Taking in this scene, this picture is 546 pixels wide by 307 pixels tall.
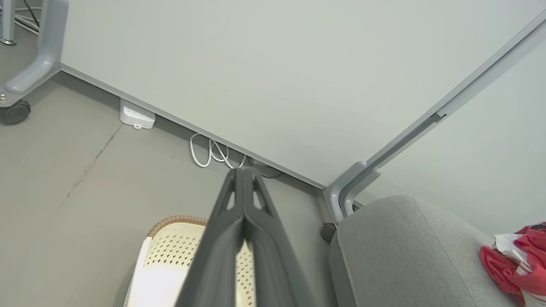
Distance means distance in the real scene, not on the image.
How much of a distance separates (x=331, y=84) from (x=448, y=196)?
733mm

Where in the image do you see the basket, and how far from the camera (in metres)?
[166, 254], 0.476 metres

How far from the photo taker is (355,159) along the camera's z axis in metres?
0.90

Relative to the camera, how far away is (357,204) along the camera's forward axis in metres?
1.06

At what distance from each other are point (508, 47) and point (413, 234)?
1.800ft

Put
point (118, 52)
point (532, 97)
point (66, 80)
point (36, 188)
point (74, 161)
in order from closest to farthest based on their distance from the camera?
point (36, 188), point (74, 161), point (118, 52), point (66, 80), point (532, 97)

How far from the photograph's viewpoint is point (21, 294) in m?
0.34

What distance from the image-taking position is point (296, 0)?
0.57 meters

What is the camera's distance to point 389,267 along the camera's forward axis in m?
0.57

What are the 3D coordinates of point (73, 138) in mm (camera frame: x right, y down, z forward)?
(-475, -36, 569)

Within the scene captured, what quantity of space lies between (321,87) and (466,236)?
48.6 cm

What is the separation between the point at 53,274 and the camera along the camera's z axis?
38.3cm

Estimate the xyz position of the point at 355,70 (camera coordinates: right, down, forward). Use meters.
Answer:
(0.212, -0.216, 0.690)

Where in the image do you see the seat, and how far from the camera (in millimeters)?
(409,276), 531 millimeters

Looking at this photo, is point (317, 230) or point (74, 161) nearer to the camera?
point (74, 161)

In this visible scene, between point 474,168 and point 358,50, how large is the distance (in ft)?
2.20

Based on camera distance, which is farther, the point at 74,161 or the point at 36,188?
the point at 74,161

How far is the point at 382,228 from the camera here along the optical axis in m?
0.64

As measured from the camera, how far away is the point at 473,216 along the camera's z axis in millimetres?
1162

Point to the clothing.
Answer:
[541, 271]
